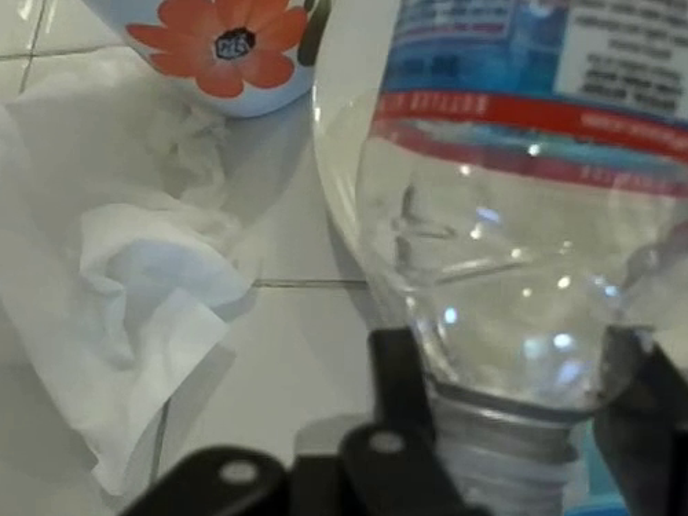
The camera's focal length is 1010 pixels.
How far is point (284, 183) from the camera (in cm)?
39.2
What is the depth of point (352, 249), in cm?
33.5
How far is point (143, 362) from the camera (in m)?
0.37
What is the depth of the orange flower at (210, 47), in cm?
37.2
